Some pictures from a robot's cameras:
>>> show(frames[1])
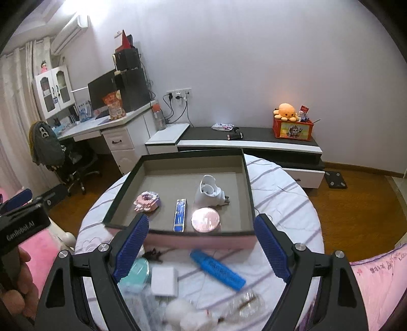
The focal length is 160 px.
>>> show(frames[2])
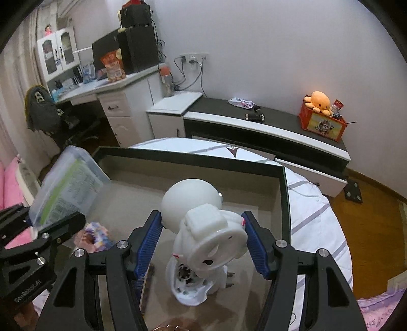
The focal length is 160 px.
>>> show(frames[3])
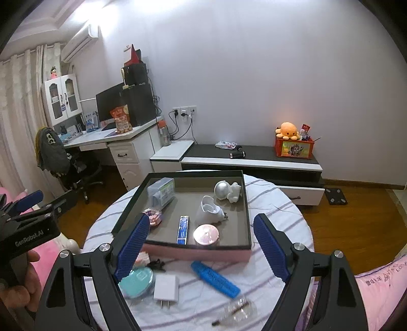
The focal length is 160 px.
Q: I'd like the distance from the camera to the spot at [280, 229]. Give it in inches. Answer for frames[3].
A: 11.7 inches
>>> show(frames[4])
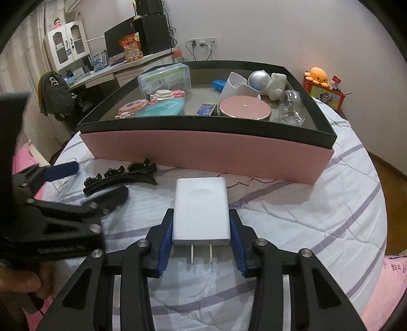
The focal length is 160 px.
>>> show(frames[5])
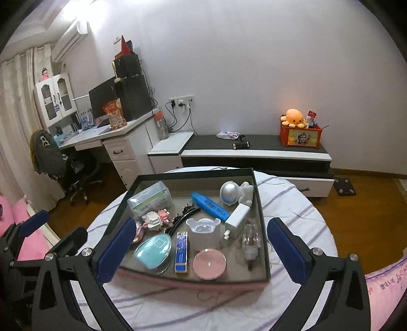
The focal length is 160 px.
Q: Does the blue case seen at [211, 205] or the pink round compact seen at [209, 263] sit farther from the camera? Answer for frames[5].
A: the blue case
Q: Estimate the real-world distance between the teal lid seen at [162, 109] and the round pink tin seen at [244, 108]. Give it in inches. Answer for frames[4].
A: 3.9 inches
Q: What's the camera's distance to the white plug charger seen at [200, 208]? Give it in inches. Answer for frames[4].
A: 4.2 inches
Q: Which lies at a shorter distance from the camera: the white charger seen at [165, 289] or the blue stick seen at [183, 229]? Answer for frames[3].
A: the white charger
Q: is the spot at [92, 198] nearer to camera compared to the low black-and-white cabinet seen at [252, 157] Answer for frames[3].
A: no
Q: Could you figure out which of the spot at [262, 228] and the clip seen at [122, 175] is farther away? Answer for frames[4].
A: the clip seen at [122, 175]
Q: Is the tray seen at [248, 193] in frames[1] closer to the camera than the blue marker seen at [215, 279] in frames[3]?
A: no
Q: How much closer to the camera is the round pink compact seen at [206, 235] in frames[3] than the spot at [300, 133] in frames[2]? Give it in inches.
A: 22.3 inches
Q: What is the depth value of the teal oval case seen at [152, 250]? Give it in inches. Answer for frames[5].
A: 8.9 inches
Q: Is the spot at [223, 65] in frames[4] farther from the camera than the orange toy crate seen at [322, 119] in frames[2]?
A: no
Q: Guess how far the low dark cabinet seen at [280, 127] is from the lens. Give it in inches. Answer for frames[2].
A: 34.0 inches
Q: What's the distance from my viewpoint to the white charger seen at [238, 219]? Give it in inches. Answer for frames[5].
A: 9.7 inches
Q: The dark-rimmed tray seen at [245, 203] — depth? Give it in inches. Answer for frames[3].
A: 12.5 inches
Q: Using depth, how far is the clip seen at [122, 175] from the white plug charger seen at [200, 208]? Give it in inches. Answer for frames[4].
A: 3.8 inches
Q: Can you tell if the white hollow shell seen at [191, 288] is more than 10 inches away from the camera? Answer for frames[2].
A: no
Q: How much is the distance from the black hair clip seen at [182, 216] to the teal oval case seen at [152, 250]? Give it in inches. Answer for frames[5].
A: 3.9 inches
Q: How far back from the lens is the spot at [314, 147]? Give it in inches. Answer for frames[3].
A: 48.1 inches
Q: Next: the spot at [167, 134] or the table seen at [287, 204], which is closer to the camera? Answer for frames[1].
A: the table seen at [287, 204]
